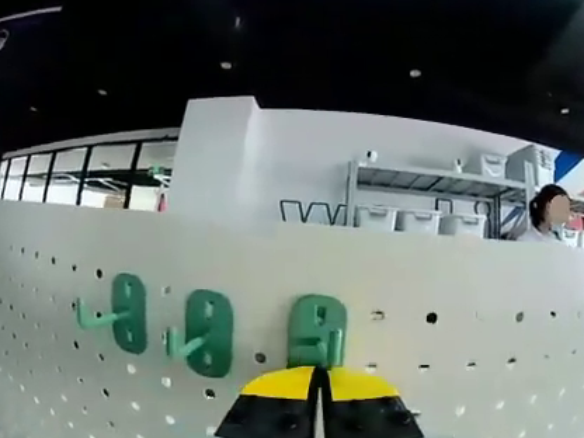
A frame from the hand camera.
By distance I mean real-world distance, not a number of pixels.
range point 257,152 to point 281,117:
1.4 feet
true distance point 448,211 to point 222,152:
7.2 feet
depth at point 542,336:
0.4 feet
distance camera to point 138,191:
11.8 feet
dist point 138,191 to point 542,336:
13.6 feet
